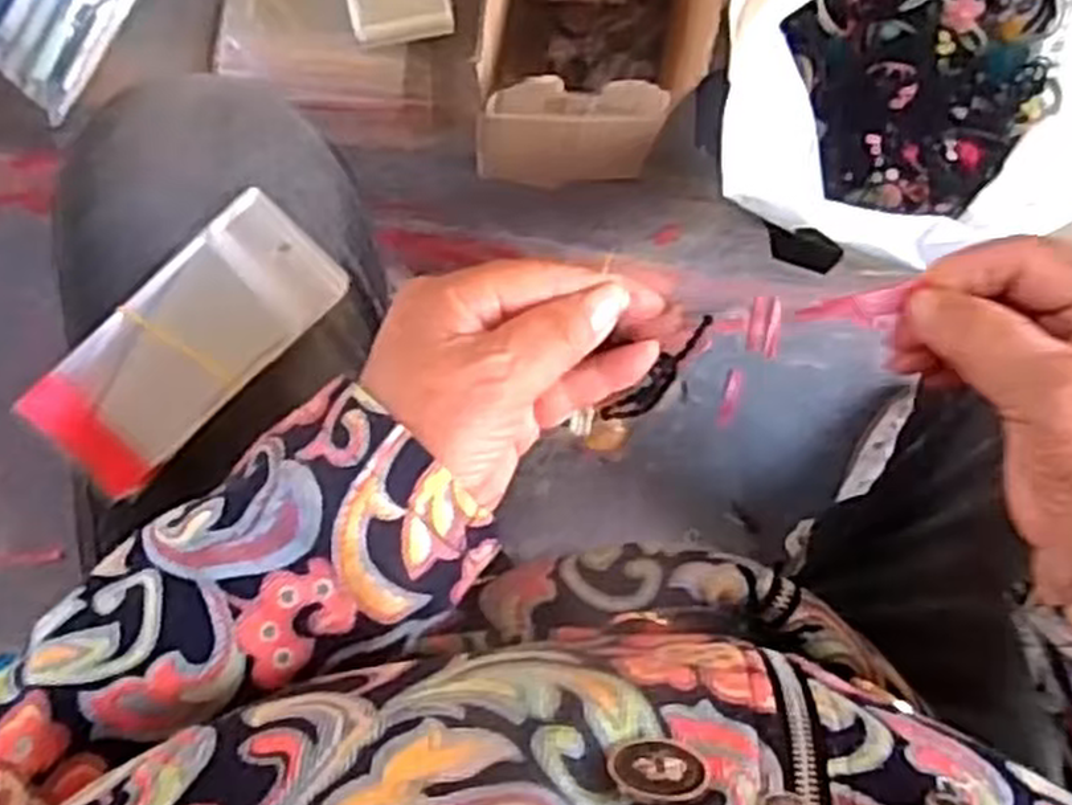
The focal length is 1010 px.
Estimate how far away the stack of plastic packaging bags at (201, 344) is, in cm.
38.9
